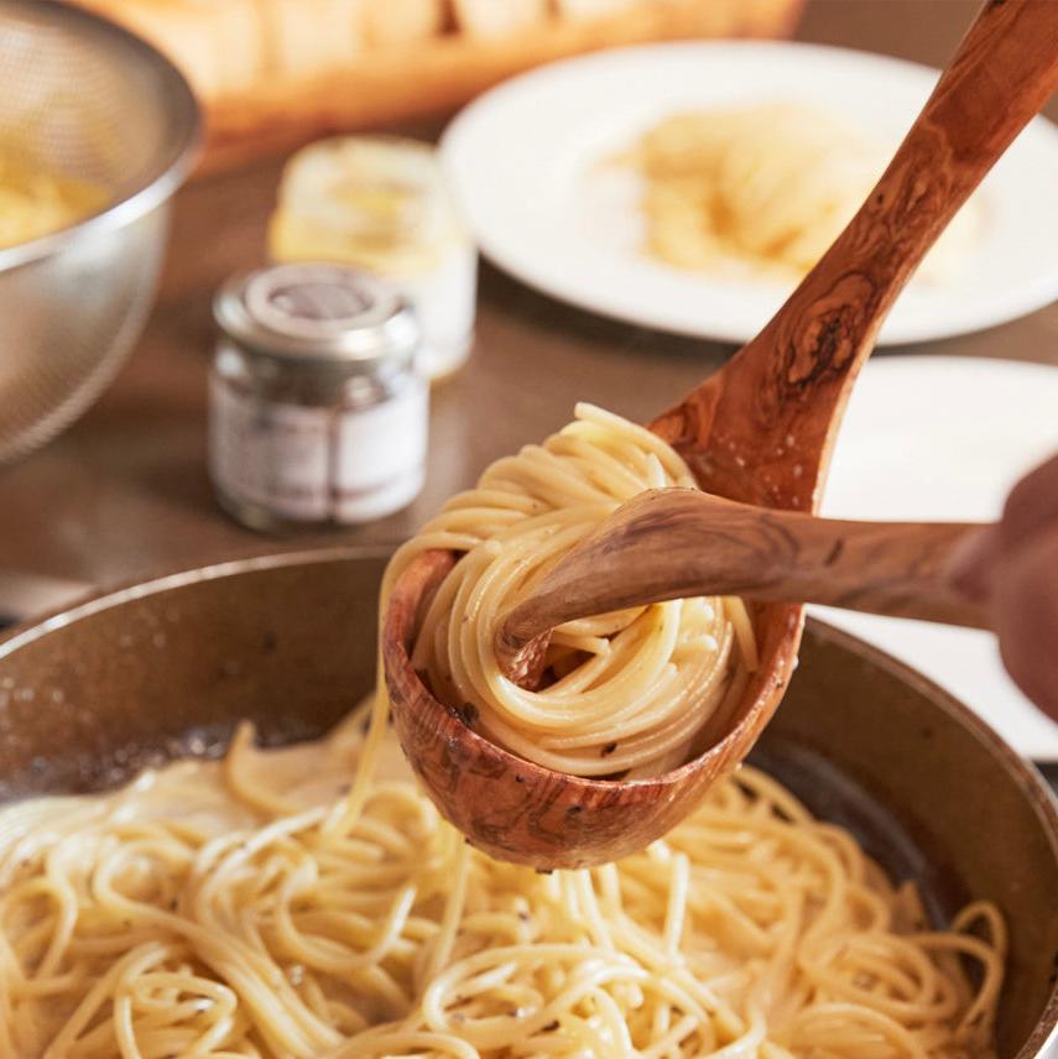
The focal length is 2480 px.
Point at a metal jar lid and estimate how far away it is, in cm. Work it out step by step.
Position in the image: (317, 316)
Edges: (213, 303), (416, 328)
Span in the image = √((416 - 213)² + (328 - 303)²) = 205 px
Physical span ≈ 5.7 cm
Distance = focal length · physical span / span in the image = 2480 · 5.7 / 205 = 69.0 cm
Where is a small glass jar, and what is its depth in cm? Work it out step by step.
Position in the image: (316, 400)
Edges: (311, 264), (321, 526)
Span in the image = √((321 - 311)² + (526 - 264)²) = 262 px
Physical span ≈ 7.3 cm
Distance = focal length · physical span / span in the image = 2480 · 7.3 / 262 = 69.1 cm
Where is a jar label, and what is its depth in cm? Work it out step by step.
Position in the image: (319, 454)
Edges: (210, 449), (423, 459)
Span in the image = √((423 - 210)² + (459 - 449)²) = 213 px
Physical span ≈ 6.0 cm
Distance = focal length · physical span / span in the image = 2480 · 6.0 / 213 = 69.9 cm
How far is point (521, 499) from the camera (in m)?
0.541
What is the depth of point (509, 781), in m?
0.498
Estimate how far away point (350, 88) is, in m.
0.909
